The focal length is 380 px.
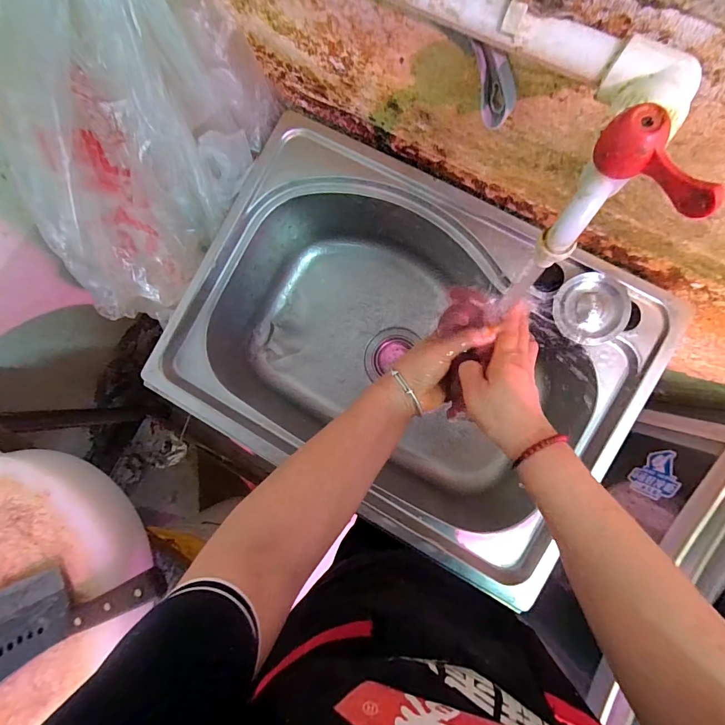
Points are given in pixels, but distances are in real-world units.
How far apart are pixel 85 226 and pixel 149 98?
167mm

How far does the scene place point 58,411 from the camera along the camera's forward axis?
1018 millimetres

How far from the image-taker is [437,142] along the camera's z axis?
461 mm

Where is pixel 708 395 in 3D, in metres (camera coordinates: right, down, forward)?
(0.664, 0.063, 0.723)

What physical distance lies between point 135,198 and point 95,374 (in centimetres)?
81.5

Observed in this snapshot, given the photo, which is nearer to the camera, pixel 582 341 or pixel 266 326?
pixel 582 341

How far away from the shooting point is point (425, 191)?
491 millimetres

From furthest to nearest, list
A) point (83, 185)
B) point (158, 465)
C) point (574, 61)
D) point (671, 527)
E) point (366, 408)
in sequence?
point (158, 465) → point (671, 527) → point (83, 185) → point (366, 408) → point (574, 61)

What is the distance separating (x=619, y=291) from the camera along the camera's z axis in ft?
1.43

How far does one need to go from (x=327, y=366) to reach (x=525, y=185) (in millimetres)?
402

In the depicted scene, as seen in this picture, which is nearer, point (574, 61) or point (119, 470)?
point (574, 61)

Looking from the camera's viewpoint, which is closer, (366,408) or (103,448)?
(366,408)

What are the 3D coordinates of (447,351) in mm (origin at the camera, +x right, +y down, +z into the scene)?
(90, -12, 396)

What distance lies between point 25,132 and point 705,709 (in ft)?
2.56

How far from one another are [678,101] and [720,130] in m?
0.10

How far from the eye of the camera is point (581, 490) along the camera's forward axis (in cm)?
30.7

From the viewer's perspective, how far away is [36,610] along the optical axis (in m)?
0.49

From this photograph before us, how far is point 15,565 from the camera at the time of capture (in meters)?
0.51

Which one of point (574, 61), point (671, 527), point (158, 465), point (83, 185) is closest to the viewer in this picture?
point (574, 61)

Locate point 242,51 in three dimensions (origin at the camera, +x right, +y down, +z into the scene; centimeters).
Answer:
(-13.8, -35.8, 43.3)

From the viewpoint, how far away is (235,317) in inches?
23.11

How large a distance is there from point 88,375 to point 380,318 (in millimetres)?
911

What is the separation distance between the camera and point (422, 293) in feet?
2.12
